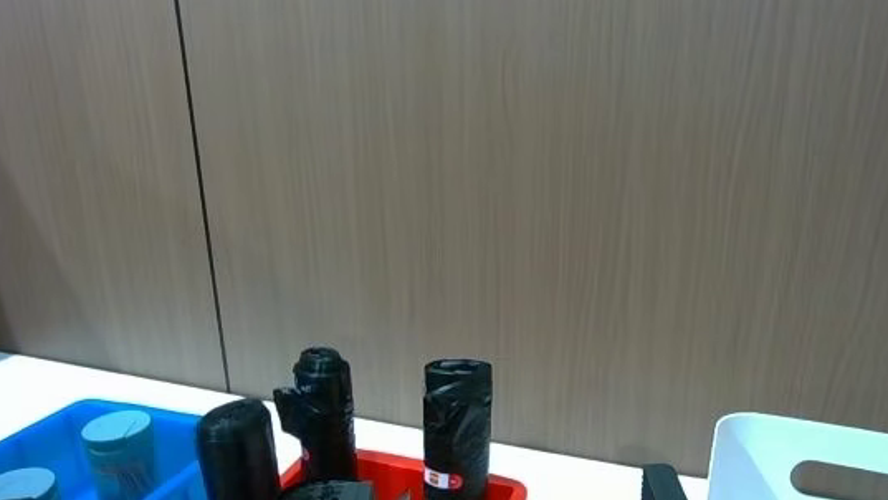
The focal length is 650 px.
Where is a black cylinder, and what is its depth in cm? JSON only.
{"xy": [455, 383], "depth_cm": 41.8}
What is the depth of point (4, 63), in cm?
69.3
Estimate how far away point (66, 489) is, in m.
0.551
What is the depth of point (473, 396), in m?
0.422
